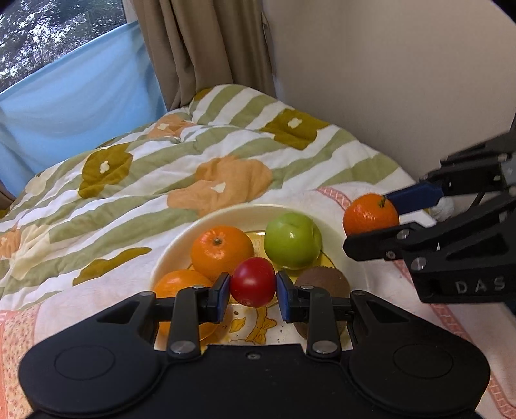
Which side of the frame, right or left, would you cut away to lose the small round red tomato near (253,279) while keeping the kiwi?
left
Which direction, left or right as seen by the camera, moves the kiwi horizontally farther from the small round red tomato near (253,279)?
right
